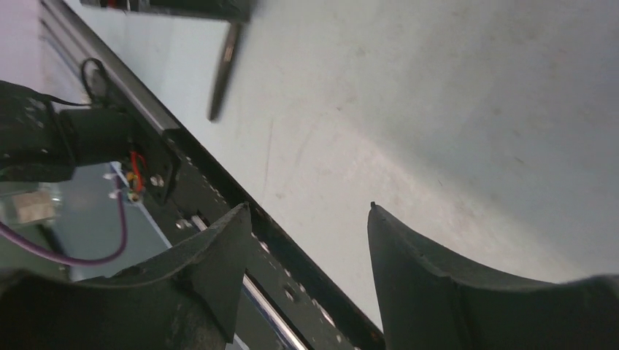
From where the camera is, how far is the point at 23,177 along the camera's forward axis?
28.3 cm

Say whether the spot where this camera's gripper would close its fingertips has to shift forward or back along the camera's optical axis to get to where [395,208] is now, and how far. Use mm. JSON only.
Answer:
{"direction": "forward", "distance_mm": 47}

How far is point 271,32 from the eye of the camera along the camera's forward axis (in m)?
0.229

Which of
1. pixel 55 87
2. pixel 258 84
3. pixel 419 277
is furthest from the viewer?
pixel 55 87

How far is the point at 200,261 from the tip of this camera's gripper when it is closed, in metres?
0.072

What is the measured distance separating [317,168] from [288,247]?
0.080 metres

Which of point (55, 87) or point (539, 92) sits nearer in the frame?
point (539, 92)

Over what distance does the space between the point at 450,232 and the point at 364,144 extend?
73 millimetres

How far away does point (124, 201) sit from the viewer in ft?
1.417

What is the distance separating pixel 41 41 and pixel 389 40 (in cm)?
60.9

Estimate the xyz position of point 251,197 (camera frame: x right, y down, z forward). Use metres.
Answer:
(-0.054, 0.020, 0.282)

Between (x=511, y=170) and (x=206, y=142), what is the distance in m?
0.249

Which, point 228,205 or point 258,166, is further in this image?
point 228,205

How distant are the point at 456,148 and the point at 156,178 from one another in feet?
1.013

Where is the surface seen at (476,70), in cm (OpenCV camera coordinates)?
(8.2, -5.3, 15.6)

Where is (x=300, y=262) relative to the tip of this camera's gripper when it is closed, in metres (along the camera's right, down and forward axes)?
(-0.008, 0.056, 0.113)

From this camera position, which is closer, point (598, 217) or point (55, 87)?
point (598, 217)

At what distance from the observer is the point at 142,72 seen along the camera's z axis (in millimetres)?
346

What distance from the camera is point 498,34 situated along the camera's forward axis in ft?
0.486

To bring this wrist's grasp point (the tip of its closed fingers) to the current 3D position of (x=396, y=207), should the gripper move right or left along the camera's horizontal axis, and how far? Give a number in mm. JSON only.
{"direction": "right", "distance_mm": 54}

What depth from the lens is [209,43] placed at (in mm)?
272

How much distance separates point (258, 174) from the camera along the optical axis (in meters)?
0.266

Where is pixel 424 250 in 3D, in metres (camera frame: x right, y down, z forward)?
(0.032, 0.022, 0.091)

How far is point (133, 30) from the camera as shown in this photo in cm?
34.2

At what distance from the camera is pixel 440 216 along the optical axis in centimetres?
18.1

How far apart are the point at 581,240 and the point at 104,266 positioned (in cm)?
63.4

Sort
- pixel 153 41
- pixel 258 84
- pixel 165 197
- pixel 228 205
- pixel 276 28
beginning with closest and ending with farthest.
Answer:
pixel 276 28 < pixel 258 84 < pixel 228 205 < pixel 153 41 < pixel 165 197
